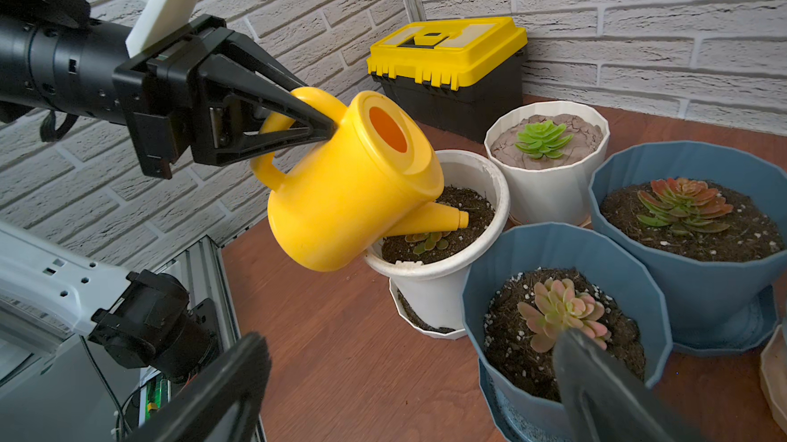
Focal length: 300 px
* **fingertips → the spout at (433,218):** 0.20 meters.
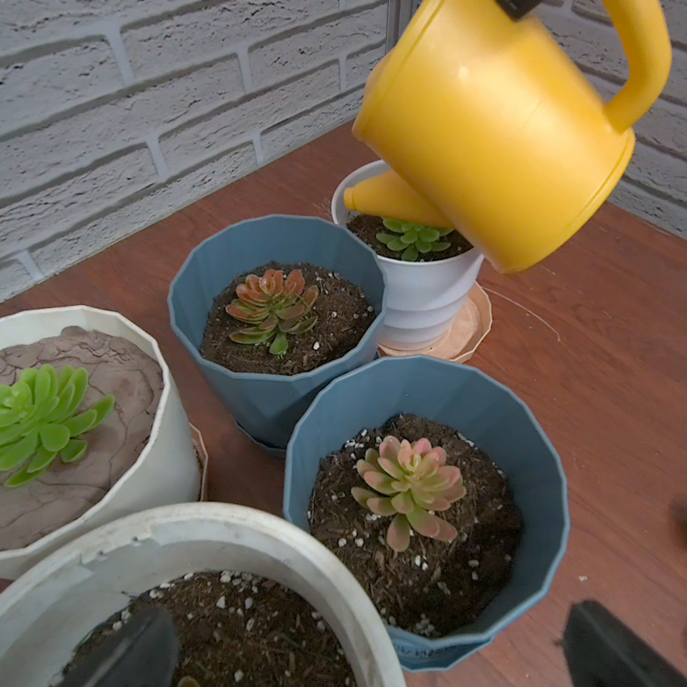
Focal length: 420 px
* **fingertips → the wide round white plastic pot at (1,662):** 0.15 meters.
